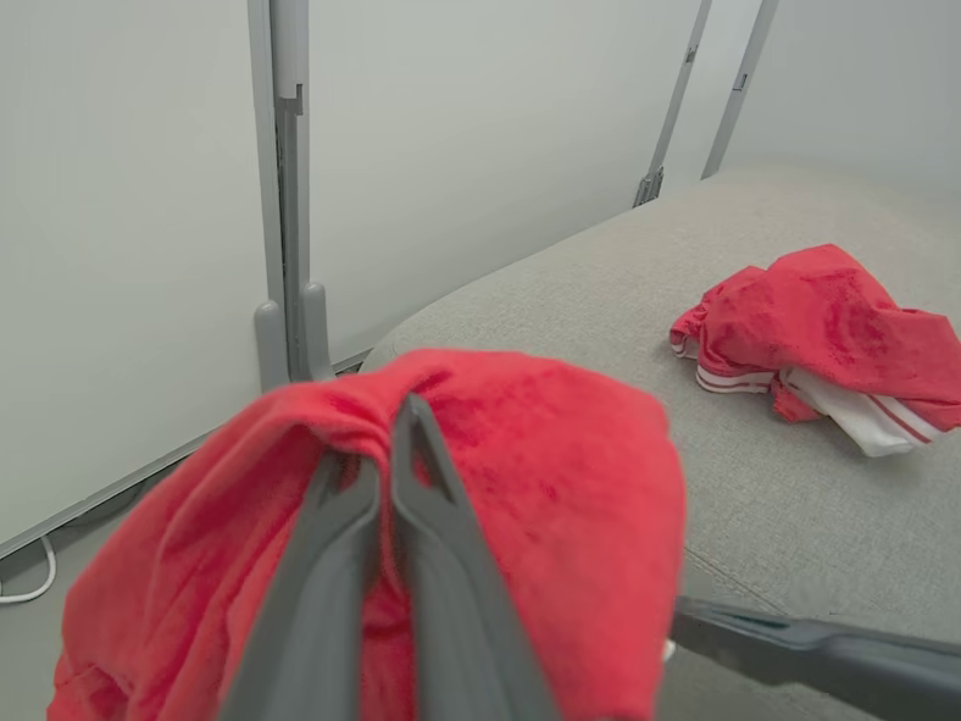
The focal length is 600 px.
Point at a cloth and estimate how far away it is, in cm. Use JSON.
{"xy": [798, 333], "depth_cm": 41.7}
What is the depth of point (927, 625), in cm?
33.3
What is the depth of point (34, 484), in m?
0.660
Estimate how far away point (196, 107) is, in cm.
60.4
